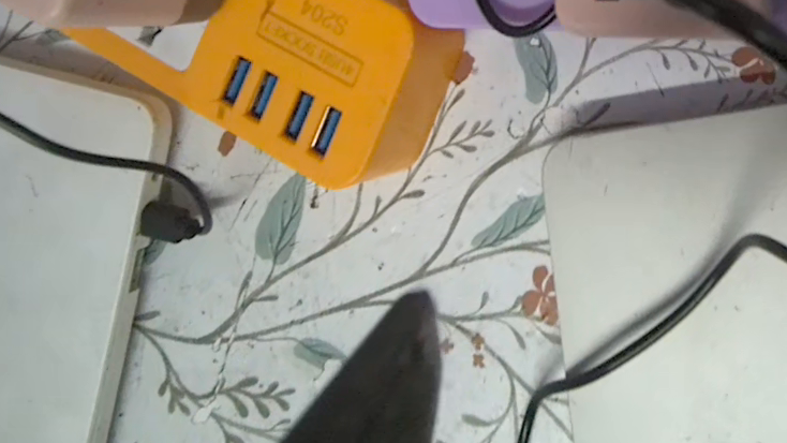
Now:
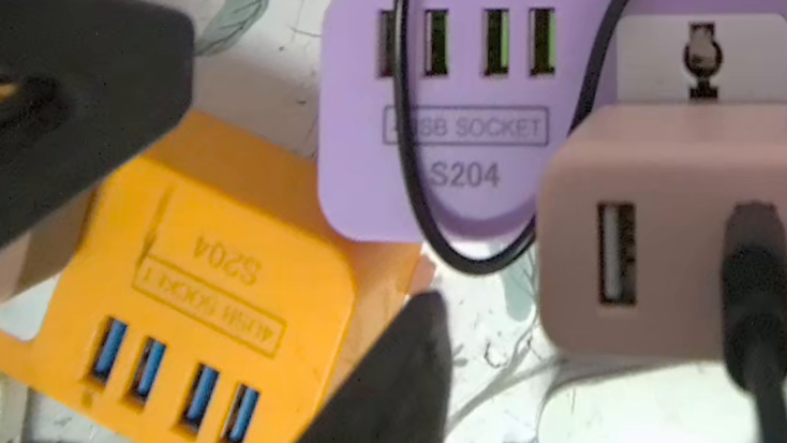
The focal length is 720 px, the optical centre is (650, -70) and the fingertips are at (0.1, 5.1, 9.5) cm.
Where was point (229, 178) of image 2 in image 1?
out of view
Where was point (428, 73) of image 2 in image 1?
out of view
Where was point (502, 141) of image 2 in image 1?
out of view
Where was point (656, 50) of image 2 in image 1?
out of view
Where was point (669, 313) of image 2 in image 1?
[644, 3]
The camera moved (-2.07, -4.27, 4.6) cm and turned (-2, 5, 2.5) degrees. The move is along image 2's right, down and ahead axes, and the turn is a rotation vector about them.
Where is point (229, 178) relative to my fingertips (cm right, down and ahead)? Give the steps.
In image 1: out of view, so can't triangulate
Depth by eye: about 15.5 cm
Right of the camera: about -9.1 cm
Down from the camera: about 5.0 cm
Offset = (right, down, depth) - fingertips = (-9.1, 5.0, 15.5) - (0.1, 5.1, 9.5) = (-9.2, -0.1, 6.0) cm
Between the fingers? no
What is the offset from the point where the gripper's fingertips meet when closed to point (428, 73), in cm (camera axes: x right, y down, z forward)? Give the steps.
In image 1: out of view, so can't triangulate
Depth by eye: about 14.6 cm
Right of the camera: about -4.5 cm
Down from the camera: about 2.7 cm
Offset = (right, down, depth) - fingertips = (-4.5, 2.7, 14.6) - (0.1, 5.1, 9.5) = (-4.6, -2.4, 5.1) cm
Between the fingers? no
